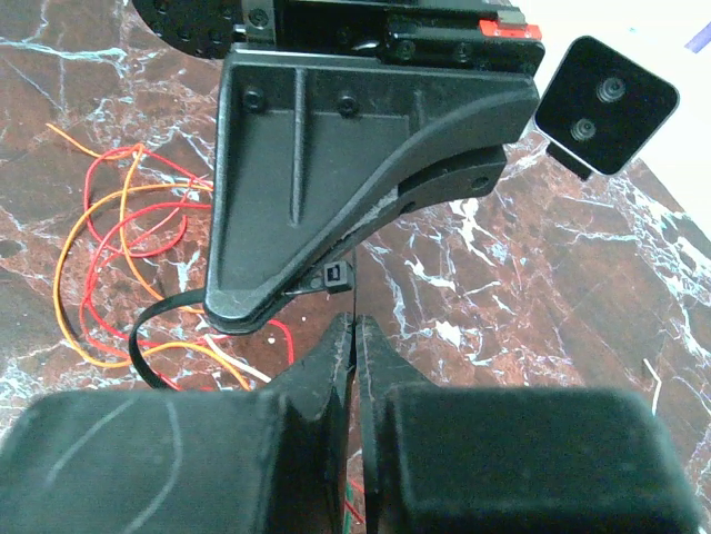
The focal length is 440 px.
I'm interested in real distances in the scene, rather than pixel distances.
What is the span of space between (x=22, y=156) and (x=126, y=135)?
0.06m

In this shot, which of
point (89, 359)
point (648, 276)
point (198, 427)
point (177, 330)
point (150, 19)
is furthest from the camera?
point (648, 276)

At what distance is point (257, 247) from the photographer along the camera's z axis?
0.12 m

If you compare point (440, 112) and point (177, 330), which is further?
point (177, 330)

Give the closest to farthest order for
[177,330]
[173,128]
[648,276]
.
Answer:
[177,330] < [173,128] < [648,276]

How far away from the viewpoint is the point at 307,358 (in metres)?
0.10

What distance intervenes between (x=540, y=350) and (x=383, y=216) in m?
0.23

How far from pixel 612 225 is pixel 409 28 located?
1.246ft

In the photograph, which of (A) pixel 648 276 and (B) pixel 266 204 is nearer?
(B) pixel 266 204

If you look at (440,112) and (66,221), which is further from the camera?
(66,221)

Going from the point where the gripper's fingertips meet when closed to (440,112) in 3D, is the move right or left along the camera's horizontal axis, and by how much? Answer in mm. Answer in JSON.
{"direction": "right", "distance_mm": 31}

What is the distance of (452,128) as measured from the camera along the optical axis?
0.14m

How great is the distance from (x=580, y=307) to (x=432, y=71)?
29.0 cm

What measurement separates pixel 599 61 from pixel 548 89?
0.02 meters

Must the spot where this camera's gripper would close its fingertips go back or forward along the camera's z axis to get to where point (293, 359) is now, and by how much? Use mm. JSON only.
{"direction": "back", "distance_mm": 50}

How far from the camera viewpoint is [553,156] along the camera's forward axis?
0.19 m

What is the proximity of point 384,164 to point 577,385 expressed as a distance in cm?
27.0

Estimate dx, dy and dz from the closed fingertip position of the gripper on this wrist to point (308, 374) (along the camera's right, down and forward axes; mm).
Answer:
(-5, 4, -58)

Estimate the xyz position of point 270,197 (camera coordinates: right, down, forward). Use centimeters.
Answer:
(-2.6, -2.2, 12.9)

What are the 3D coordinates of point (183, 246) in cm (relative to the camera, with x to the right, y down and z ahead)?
(-10.8, -1.5, 26.8)

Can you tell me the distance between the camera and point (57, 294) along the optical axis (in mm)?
230

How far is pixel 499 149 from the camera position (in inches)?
6.51

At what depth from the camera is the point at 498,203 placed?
38.6cm

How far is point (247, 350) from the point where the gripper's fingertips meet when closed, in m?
0.12

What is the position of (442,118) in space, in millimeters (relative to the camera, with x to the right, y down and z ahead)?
(26, -46, 132)

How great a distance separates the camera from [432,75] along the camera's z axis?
0.14m

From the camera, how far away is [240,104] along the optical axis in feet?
0.45
